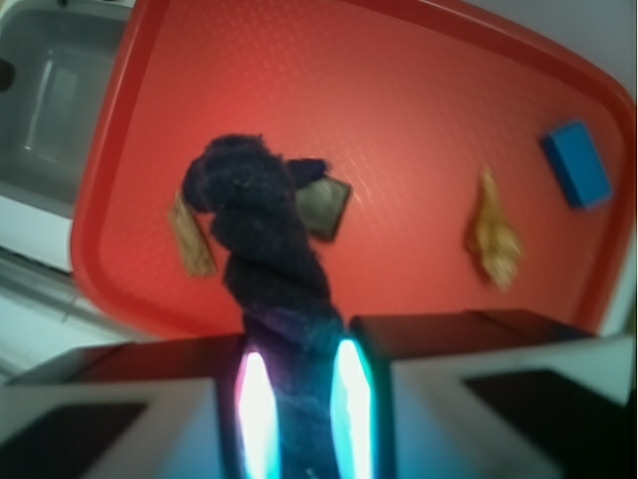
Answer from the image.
Relative to the camera, the spot at (549, 132) sits at a depth of 24.1 cm.
The distance between the lens and the spot at (99, 35) is 26.6 cm.
The distance from the camera to the spot at (484, 38) is 23.2 cm.
